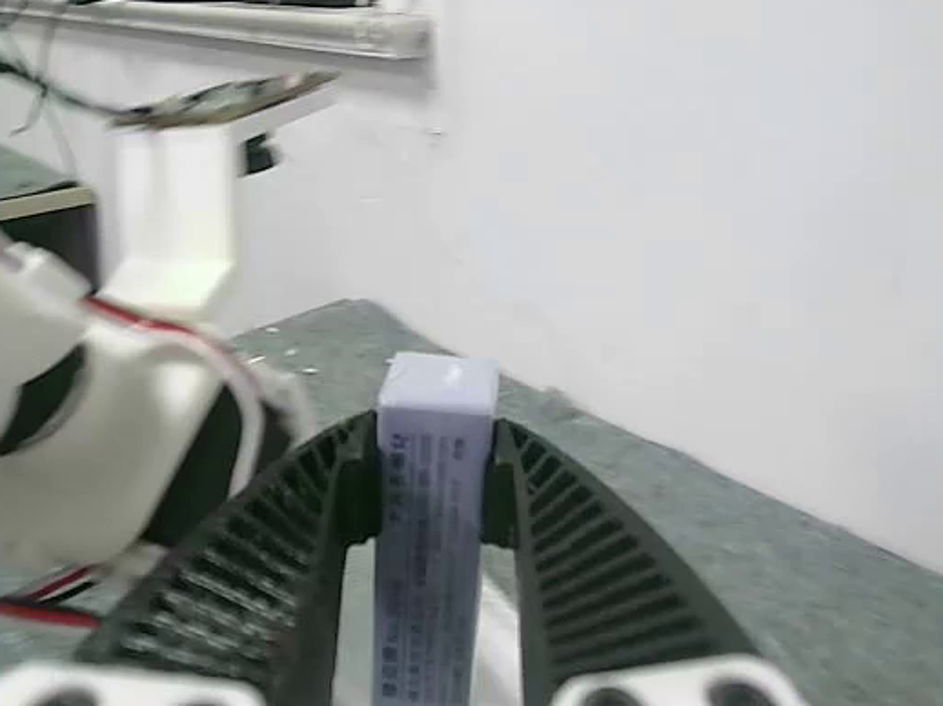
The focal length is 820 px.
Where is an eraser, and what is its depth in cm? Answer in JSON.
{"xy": [434, 544], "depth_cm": 12.3}
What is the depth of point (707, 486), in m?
0.552
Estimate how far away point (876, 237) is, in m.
0.459
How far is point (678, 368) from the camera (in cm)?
57.5
